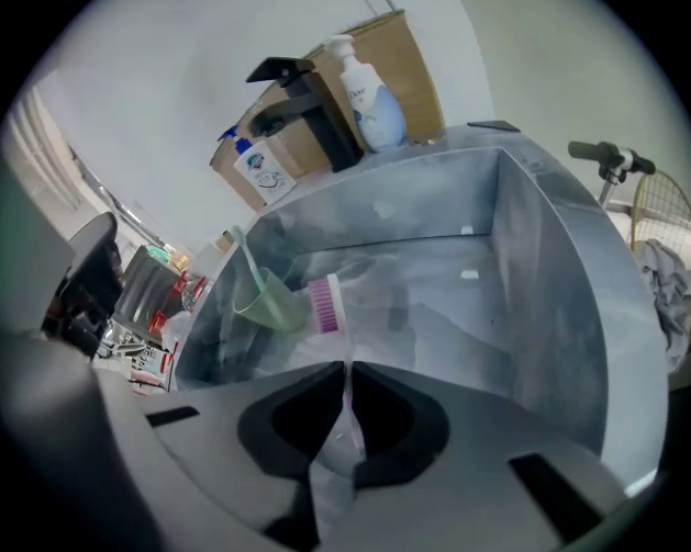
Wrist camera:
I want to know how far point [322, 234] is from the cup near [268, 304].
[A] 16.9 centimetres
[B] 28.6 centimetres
[A] 16.9 centimetres

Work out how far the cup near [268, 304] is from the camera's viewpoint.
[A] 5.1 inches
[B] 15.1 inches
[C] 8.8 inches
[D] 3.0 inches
[C] 8.8 inches

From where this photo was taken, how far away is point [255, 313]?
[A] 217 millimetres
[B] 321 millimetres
[A] 217 millimetres

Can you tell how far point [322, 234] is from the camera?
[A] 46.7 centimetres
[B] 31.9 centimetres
[B] 31.9 centimetres

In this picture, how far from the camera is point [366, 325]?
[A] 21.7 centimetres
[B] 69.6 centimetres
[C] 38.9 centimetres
[A] 21.7 centimetres

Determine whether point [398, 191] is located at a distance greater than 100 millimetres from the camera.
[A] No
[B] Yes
[B] Yes

